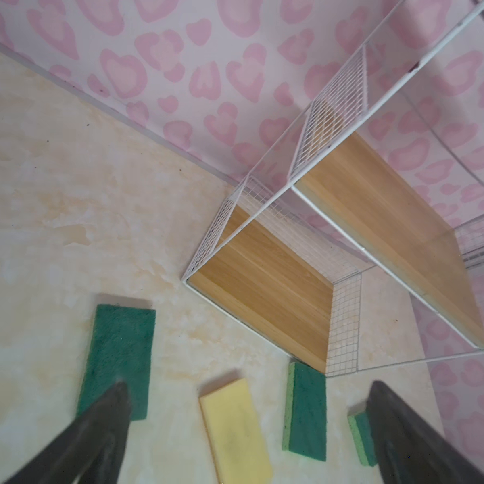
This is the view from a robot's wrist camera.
How far do I shift left or right to line up with the dark green rectangular sponge located at (123, 326), in cm? Round it. Write numbers in words.

fourteen centimetres to the left

How far would the fingers have to move in a straight line to touch the yellow sponge located at (238, 447), in cm? Round it. Write numbers in words.

thirty-one centimetres

gripper pushed 42 centimetres where it points... still short of the dark green rectangular sponge located at (123, 326)? Yes or no?

no

